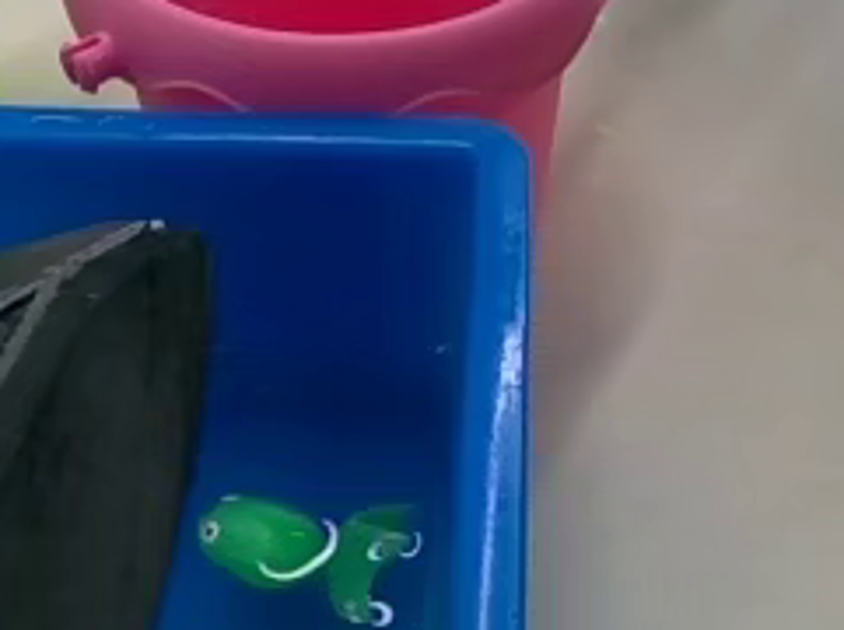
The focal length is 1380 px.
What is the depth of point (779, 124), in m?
0.398
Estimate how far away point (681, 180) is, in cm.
37.7
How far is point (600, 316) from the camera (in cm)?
33.6
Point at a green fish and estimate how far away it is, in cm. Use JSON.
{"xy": [253, 537], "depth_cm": 25.3}
